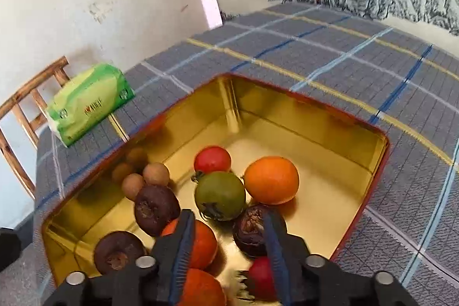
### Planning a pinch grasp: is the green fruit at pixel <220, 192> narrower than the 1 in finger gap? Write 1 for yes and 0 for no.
0

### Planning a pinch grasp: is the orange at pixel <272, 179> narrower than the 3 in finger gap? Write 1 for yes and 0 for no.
1

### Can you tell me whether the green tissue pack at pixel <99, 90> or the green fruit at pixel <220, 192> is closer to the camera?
The green fruit

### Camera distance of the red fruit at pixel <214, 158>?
19.2 cm

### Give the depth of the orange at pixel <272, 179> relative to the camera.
16.3 cm

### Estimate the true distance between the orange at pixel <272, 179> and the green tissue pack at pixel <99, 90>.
27.8 cm

